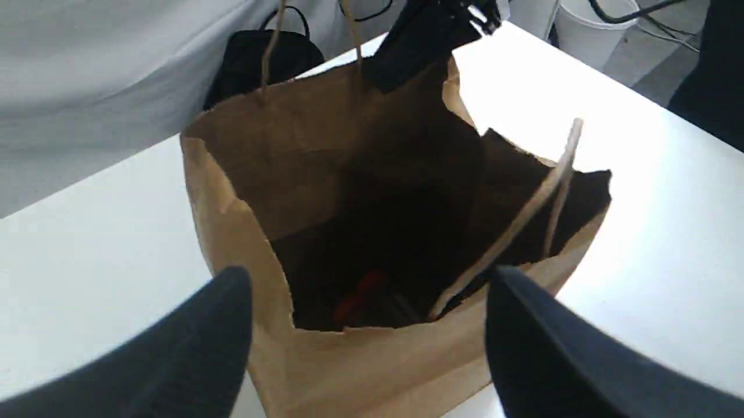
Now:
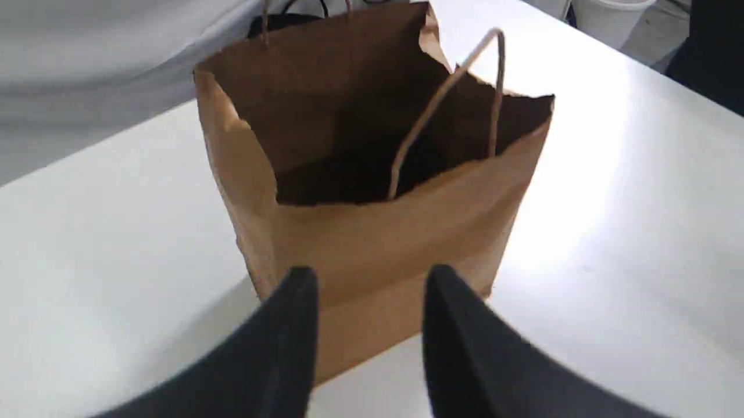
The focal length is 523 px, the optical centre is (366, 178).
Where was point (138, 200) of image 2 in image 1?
[109, 253]
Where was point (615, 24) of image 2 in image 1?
[598, 44]
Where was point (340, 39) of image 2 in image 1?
[348, 92]
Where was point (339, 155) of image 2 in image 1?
[342, 215]
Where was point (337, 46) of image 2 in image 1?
[345, 99]
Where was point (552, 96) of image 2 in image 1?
[607, 172]
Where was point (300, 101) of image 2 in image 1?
[301, 160]
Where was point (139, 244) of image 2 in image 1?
[111, 308]
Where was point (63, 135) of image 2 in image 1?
[27, 160]
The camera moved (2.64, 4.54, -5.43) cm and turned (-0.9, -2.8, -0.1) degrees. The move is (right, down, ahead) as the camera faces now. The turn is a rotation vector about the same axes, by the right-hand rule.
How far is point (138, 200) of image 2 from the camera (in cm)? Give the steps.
Same point in image 1: (109, 253)
Lens distortion: small
Without the rotation = (109, 253) rotated by (0.9, 2.8, 0.1) degrees = (140, 243)
Parallax in y = 243 - 200 = 43 px
Pixels from centre = 243 - 178 = 65 px
Depth = (focal length × move down - pixels from centre × move ahead) / parallax = (523 × 4.54 - 65 × (-5.43)) / 43 = (2374.42 - (-352.95)) / 43 = 2727.37 / 43 = 63.4 cm
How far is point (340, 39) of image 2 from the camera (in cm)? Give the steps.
Same point in image 1: (348, 92)
Lens distortion: small
Without the rotation = (348, 92) rotated by (0.9, 2.8, 0.1) degrees = (374, 84)
Parallax in y = 84 - 39 = 45 px
Pixels from centre = 84 - 178 = -94 px
Depth = (focal length × move down - pixels from centre × move ahead) / parallax = (523 × 4.54 - (-94) × (-5.43)) / 45 = (2374.42 - 510.42) / 45 = 1864 / 45 = 41.4 cm
